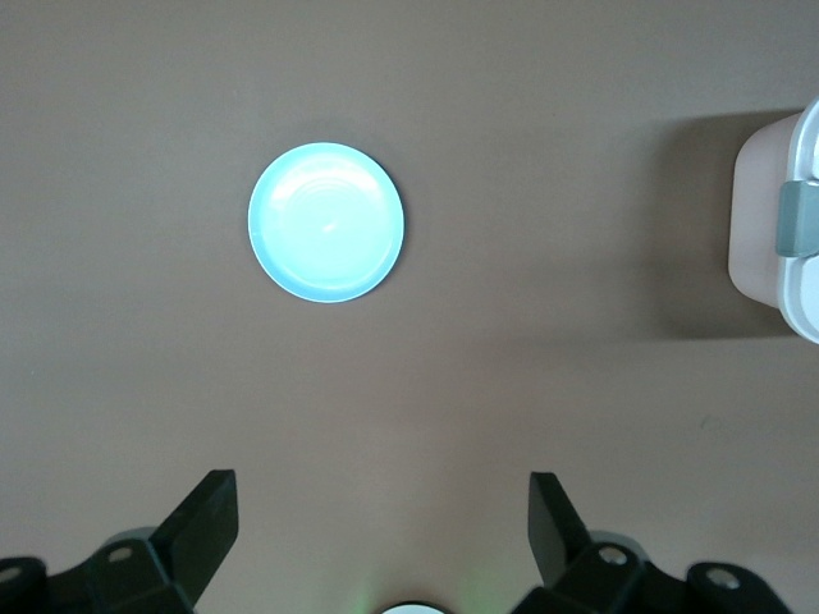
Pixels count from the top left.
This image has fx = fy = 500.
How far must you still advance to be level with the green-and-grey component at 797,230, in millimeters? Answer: Approx. 267 mm.
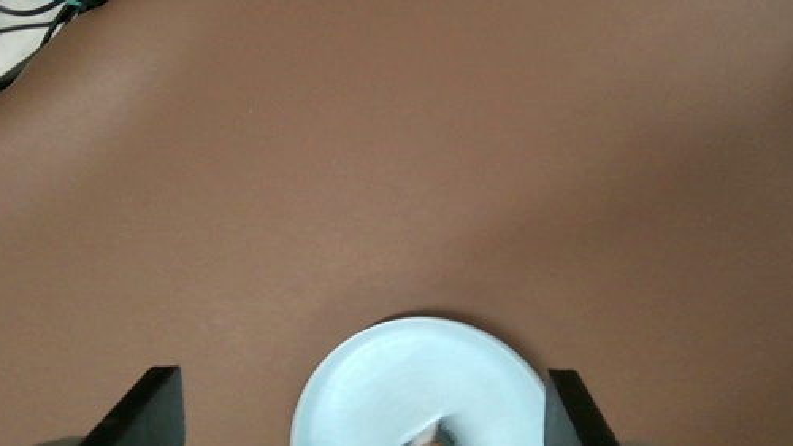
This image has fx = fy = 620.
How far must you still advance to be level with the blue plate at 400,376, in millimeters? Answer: Approx. 252 mm.
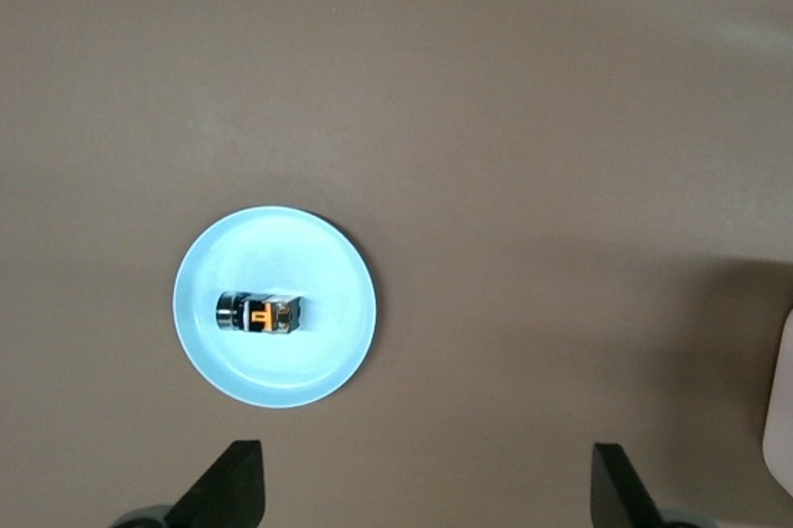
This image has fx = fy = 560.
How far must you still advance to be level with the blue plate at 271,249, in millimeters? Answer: Approx. 348 mm.
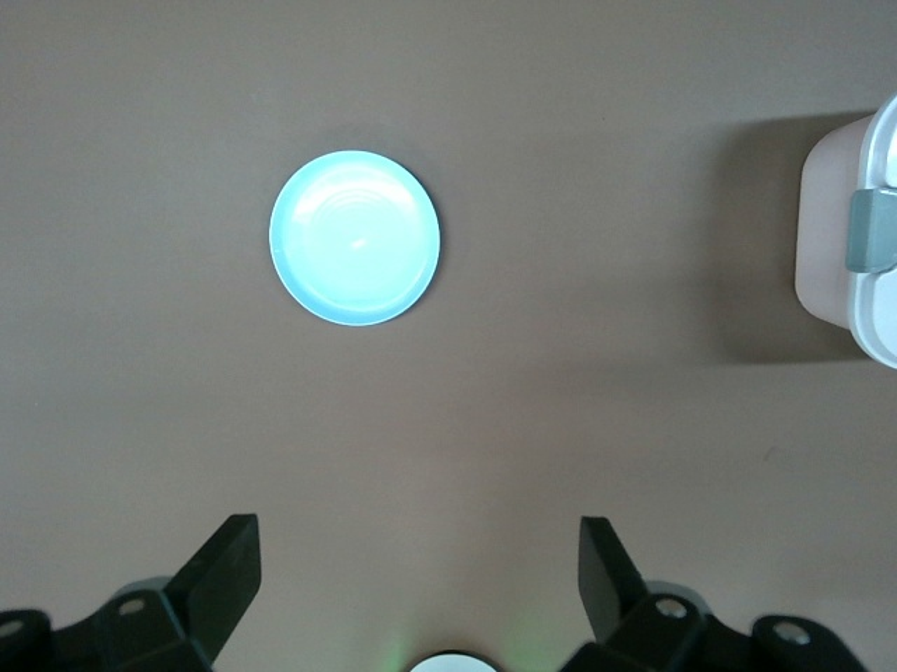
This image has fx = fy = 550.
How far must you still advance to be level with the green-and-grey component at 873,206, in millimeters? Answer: Approx. 265 mm.
